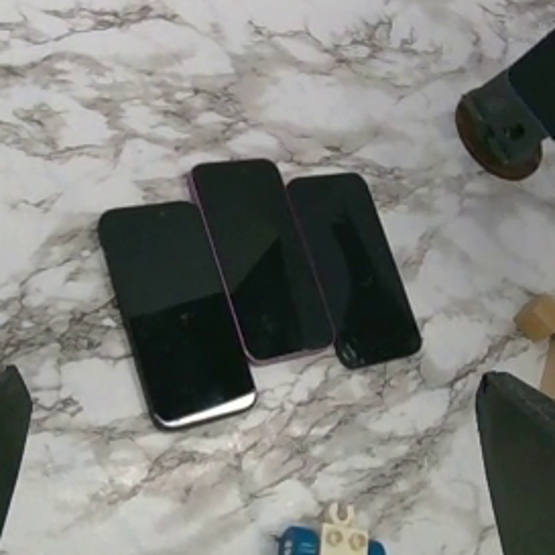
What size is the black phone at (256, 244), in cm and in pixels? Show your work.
Real size ≈ 14.2 cm
Edges: (229, 163), (294, 354)
Size in the image = √((294 − 229)² + (354 − 163)²) = 202 px
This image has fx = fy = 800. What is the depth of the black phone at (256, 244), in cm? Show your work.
Depth = focal length × real size ÷ size in the image = 800 × 14.2 ÷ 202 = 56.2 cm
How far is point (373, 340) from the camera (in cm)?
56.3
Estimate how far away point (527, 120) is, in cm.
66.2
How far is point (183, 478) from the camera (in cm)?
47.4
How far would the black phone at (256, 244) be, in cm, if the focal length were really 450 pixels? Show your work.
Depth = focal length × real size ÷ size in the image = 450 × 14.2 ÷ 202 = 31.6 cm
